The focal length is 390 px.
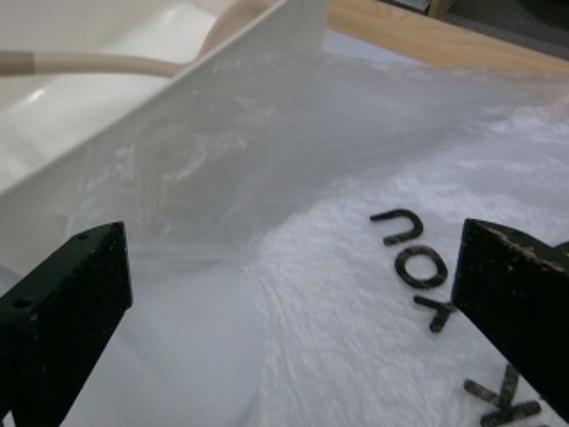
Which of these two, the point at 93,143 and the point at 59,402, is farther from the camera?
the point at 93,143

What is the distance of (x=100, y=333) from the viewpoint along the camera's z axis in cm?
7.9

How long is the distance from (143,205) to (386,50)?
9.49 inches

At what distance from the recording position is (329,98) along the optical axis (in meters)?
0.30

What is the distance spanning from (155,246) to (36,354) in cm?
17.8

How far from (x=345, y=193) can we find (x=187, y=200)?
102mm

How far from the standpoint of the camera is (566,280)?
7.1 cm

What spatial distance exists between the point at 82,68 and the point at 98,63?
0.035ft

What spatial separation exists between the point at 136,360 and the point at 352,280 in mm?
124

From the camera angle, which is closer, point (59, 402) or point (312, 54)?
point (59, 402)

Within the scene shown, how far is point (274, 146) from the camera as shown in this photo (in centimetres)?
27.5

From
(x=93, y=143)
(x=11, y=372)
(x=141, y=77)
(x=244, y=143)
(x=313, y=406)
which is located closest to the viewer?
(x=11, y=372)

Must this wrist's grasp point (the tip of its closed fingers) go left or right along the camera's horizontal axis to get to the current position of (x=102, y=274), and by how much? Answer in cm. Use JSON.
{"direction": "left", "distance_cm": 3.9}

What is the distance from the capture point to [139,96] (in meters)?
0.30

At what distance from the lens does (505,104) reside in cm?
29.3

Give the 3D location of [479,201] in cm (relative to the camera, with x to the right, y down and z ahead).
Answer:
(11.7, -0.7, 24.3)

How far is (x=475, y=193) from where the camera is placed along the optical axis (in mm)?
247

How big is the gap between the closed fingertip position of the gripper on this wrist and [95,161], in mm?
101

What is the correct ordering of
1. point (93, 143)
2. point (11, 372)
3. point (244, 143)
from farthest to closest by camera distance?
point (244, 143) → point (93, 143) → point (11, 372)

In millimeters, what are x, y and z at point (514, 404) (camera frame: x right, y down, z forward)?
(104, 86, 182)

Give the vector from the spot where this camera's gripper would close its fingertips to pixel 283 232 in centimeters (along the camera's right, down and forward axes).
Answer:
(-0.1, 0.5, 12.3)

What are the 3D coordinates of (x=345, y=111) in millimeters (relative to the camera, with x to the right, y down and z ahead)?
(45, -76, 292)

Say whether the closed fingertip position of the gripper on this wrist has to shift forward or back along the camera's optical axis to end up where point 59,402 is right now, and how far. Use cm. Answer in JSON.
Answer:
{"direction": "back", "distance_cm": 4.9}

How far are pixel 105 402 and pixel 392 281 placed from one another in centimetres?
16.1

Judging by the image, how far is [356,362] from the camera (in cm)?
19.3

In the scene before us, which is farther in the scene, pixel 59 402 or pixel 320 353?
pixel 320 353

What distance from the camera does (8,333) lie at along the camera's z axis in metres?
0.06
